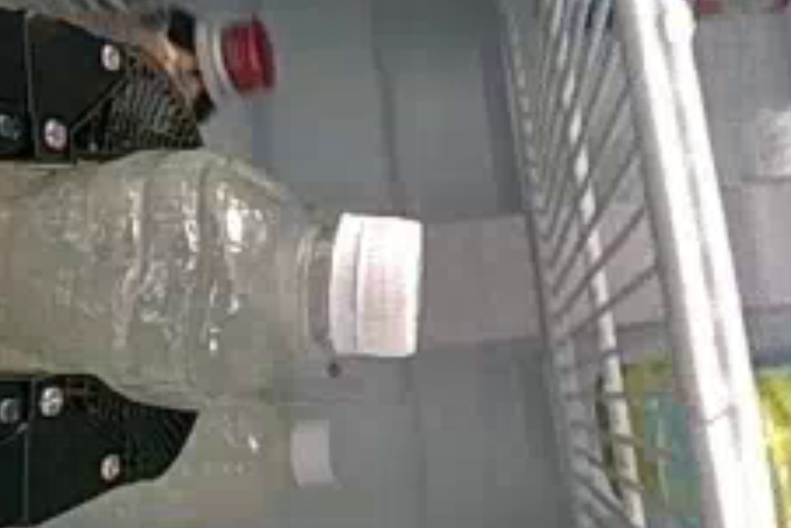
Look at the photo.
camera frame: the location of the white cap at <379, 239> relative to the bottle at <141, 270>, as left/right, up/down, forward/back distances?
Right: 0.043 m / up: 0.006 m / forward: 0.012 m
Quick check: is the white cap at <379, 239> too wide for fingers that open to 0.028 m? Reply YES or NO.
NO
